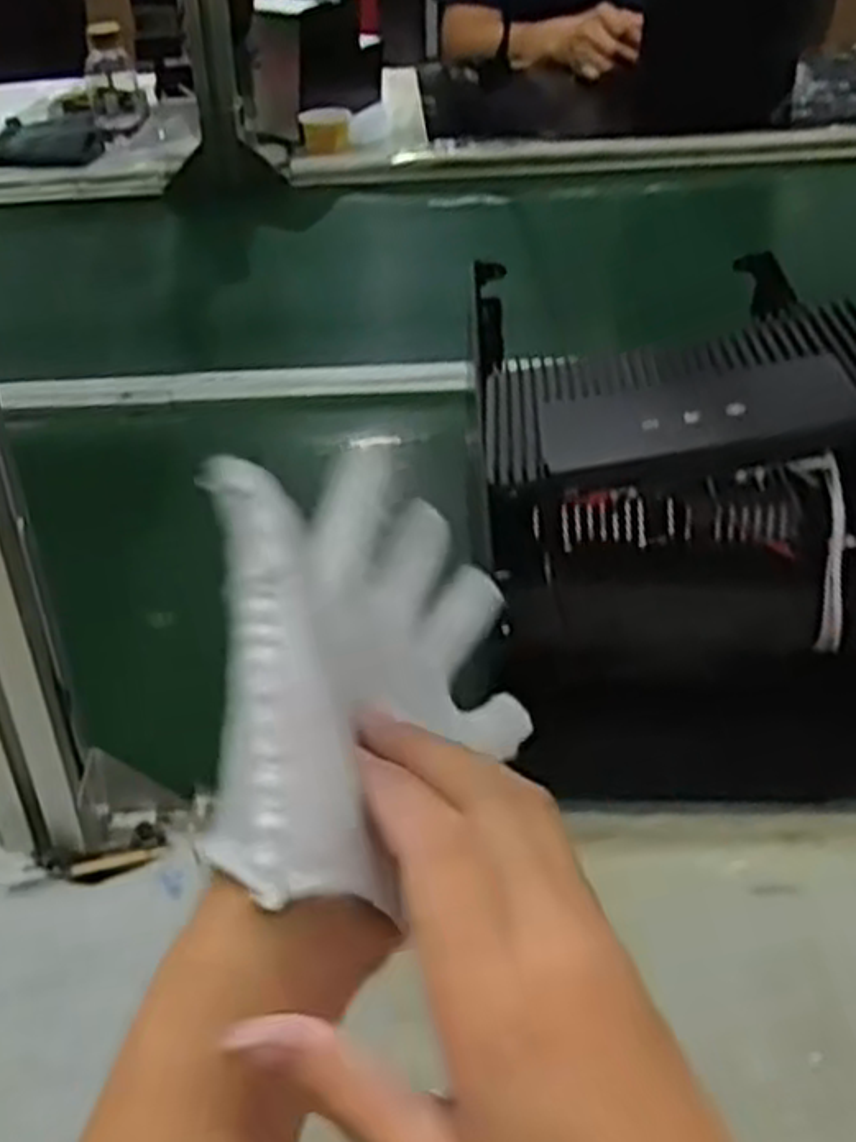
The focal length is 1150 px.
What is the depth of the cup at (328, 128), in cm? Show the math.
Edges: (299, 121), (350, 121)
True size ≈ 5.7 cm
Size in pixels = 350 − 299 = 51 px
Depth = focal length × true size ÷ size in pixels = 1150 × 5.7 ÷ 51 = 128.5 cm
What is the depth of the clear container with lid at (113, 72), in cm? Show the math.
Edges: (89, 24), (131, 135)
True size ≈ 14.0 cm
Size in pixels = √((131 − 89)² + (135 − 24)²) = 119 px
Depth = focal length × true size ÷ size in pixels = 1150 × 14.0 ÷ 119 = 135.3 cm
